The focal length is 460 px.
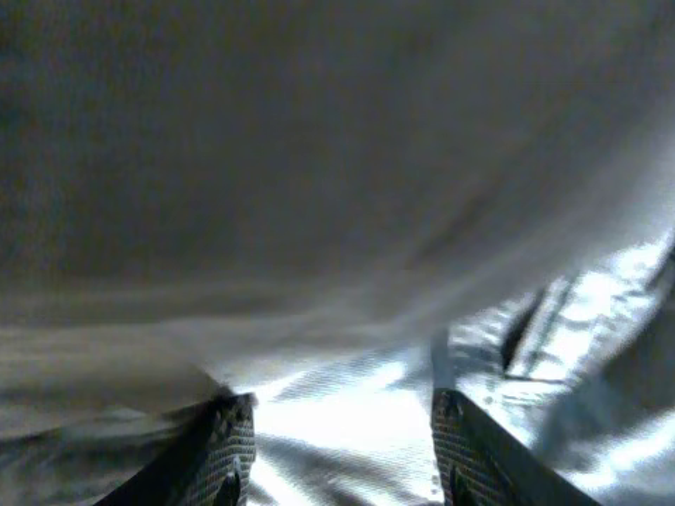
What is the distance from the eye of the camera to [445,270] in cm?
11.1

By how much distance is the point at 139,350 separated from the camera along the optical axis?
101 mm

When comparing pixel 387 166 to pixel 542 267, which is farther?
pixel 542 267

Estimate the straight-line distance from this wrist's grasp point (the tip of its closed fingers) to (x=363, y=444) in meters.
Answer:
0.034

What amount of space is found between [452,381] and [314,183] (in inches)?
2.69

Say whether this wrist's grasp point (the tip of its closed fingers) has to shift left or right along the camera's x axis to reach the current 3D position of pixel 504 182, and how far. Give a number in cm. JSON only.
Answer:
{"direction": "right", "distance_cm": 3.8}

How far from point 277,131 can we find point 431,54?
0.105ft

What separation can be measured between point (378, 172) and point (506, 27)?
0.036 meters

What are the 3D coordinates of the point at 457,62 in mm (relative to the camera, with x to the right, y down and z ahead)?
(23, -37, 87)

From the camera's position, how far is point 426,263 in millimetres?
108

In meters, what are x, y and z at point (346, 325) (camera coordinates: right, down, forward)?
(0.002, 0.017, 0.110)

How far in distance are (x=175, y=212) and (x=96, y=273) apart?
21mm

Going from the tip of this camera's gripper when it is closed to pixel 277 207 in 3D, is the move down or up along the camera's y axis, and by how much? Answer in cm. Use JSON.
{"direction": "up", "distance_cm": 4.3}

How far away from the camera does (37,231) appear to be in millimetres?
85

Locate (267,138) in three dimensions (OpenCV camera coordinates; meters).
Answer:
(-0.013, -0.021, 0.085)

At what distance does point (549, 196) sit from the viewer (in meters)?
0.109

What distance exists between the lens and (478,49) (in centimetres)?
8.7

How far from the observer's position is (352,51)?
0.265 ft

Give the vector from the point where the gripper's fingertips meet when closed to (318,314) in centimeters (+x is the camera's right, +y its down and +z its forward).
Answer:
(-0.5, -2.0, 1.2)

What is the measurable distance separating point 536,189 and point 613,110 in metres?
0.023

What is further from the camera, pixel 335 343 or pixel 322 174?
pixel 335 343

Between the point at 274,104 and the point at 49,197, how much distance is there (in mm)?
44

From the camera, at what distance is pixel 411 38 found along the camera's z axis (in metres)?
0.082

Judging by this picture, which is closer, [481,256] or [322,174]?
[322,174]

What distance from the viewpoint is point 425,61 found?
8.5cm
